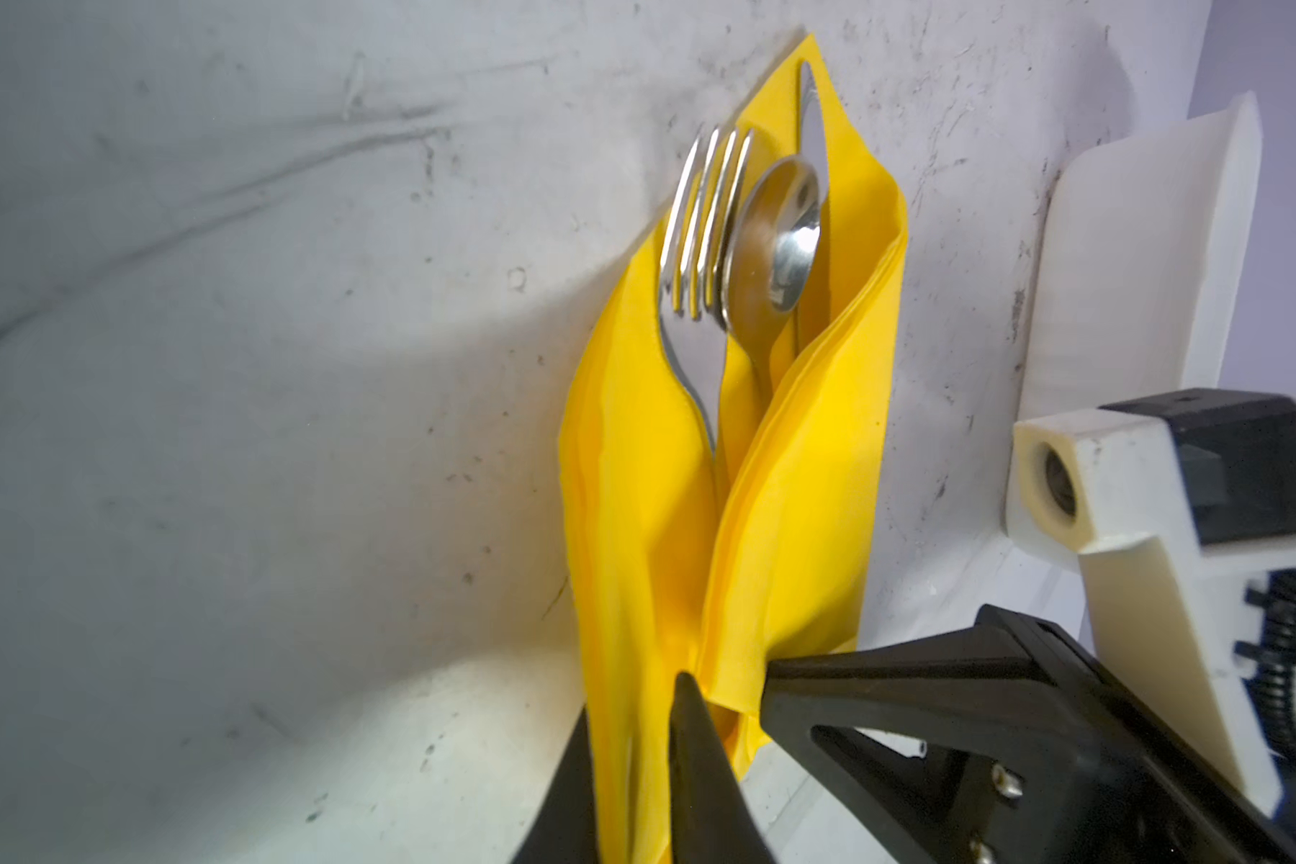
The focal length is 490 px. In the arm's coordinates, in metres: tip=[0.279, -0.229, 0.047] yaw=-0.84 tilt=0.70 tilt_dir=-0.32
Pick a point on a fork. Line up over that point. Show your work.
Fork: at (688, 280)
Spot straight below the gripper: (631, 694)
Error right in the image ~ 0.032 m
Error up in the image ~ 0.080 m
Image right, in the arm's axes = (cos(yaw), sin(yaw)) = (cos(-0.84), sin(-0.84)) = (0.667, -0.745)
Image up, in the arm's axes = (-sin(yaw), cos(yaw)) = (0.745, 0.667)
Move = error right * image right + error up * image up = 0.032 * (0.667, -0.745) + 0.080 * (0.745, 0.667) = (0.081, 0.030) m
Goal = tip + move = (0.279, -0.229) + (0.081, 0.030) = (0.360, -0.199) m
Distance to move = sqrt(0.081**2 + 0.030**2) = 0.086 m
Already lined up (within 0.02 m)? 0.086 >= 0.02, so no
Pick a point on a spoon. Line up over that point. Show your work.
Spoon: at (775, 238)
Spot straight below the gripper: (631, 694)
Error right in the image ~ 0.052 m
Error up in the image ~ 0.090 m
Image right, in the arm's axes = (cos(yaw), sin(yaw)) = (cos(-0.84), sin(-0.84)) = (0.667, -0.745)
Image up, in the arm's axes = (-sin(yaw), cos(yaw)) = (0.745, 0.667)
Move = error right * image right + error up * image up = 0.052 * (0.667, -0.745) + 0.090 * (0.745, 0.667) = (0.102, 0.021) m
Goal = tip + move = (0.279, -0.229) + (0.102, 0.021) = (0.381, -0.208) m
Distance to move = sqrt(0.102**2 + 0.021**2) = 0.104 m
Already lined up (within 0.02 m)? 0.104 >= 0.02, so no
